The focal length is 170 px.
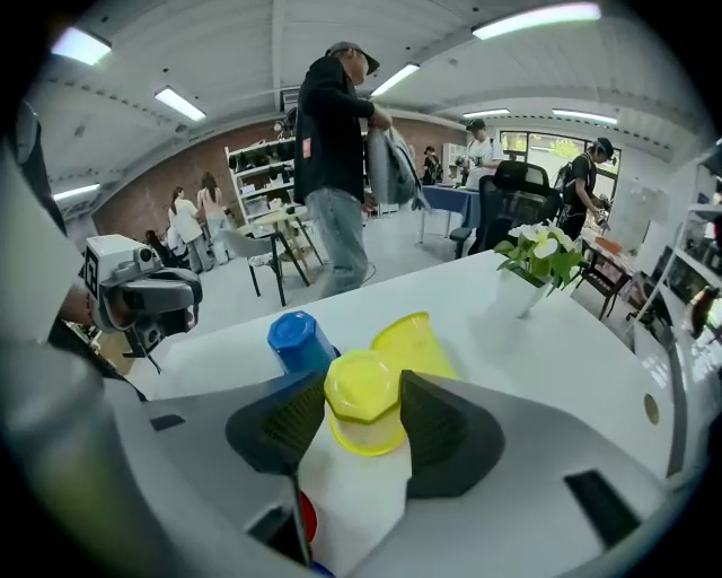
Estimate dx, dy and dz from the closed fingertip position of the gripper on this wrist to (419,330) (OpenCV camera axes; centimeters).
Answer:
(5.9, -1.5, 4.3)

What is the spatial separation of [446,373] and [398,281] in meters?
0.217

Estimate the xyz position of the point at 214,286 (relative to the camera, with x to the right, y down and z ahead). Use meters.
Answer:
(-2.133, -0.036, 2.031)

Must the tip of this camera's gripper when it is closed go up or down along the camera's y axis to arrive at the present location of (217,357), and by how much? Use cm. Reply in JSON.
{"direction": "down", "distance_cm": 5.6}

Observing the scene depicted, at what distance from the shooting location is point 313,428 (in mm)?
77

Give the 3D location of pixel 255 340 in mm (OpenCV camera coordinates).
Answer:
(-168, 82, 238)

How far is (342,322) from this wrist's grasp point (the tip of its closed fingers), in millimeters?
153

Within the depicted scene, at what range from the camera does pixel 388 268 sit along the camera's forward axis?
1.923m

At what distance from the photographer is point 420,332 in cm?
14.9

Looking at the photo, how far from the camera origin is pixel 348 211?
0.657 meters

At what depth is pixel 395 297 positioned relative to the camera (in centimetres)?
29.2

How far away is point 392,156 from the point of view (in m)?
0.629

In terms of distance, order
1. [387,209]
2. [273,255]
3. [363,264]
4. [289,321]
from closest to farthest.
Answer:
[289,321] < [363,264] < [273,255] < [387,209]

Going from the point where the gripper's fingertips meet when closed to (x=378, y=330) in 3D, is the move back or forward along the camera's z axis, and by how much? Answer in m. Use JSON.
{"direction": "forward", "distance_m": 0.133}

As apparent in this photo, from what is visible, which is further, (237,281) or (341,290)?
(237,281)

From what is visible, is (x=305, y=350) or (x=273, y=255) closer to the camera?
(x=305, y=350)

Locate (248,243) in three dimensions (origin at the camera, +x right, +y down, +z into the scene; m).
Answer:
(-0.848, -0.340, 1.122)

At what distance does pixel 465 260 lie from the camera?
14.63 inches

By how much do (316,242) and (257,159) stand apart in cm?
202.6

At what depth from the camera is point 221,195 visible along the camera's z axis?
279.4 centimetres

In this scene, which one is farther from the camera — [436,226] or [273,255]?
[436,226]

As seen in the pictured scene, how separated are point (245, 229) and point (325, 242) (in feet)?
11.496

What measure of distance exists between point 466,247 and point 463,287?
226.4 centimetres

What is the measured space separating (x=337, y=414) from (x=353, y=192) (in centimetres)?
72.8

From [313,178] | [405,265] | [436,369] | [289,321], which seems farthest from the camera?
[405,265]

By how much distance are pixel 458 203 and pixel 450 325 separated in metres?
1.759

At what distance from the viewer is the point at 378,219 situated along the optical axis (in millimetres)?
3530
